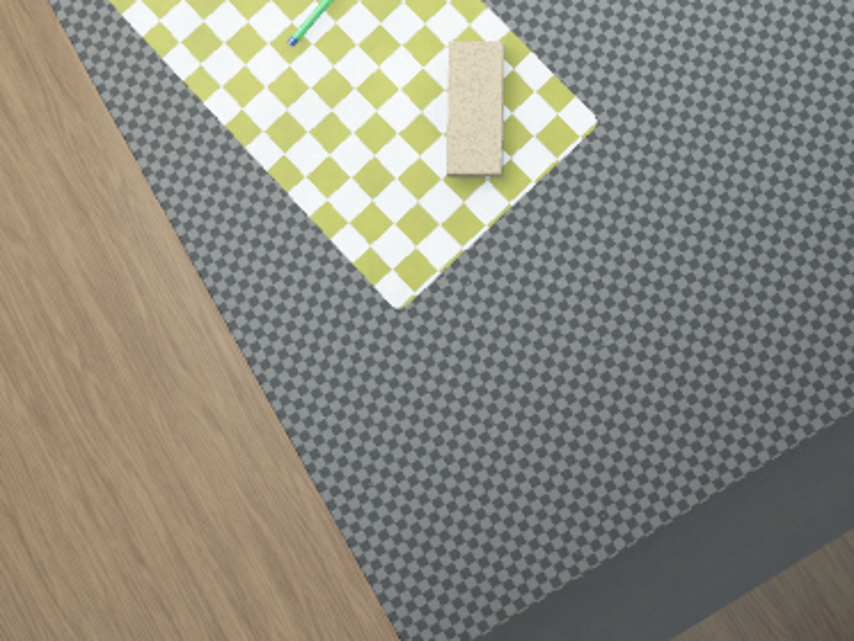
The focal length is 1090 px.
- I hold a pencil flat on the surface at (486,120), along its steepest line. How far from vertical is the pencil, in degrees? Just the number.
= 90
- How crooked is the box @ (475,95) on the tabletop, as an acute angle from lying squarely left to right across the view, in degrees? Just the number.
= 89
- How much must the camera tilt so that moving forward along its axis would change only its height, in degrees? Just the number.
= 8
